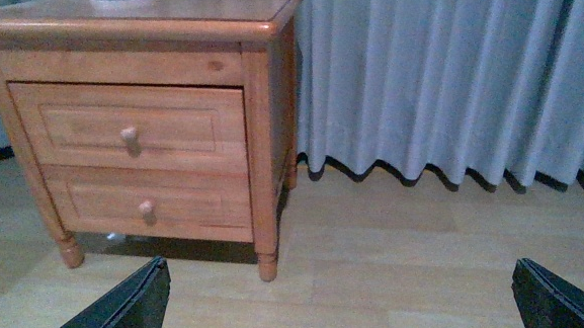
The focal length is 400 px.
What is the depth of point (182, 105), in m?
0.607
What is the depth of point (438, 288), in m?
0.818
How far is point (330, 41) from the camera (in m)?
0.904
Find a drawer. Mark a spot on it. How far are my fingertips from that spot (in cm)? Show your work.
Where the fingertips would meet: at (337, 274), depth ≈ 10.0 cm
Drawer: at (106, 126), depth ≈ 63.5 cm
Forward = object depth - fingertip depth = 63.5 - 10.0 = 53.5 cm
Right of the fingertips ≈ -32.3 cm
Down from the fingertips ≈ -11.4 cm
Distance = √(forward² + right² + down²) = √(53.5² + (-32.3)² + (-11.4)²) = 63.5 cm
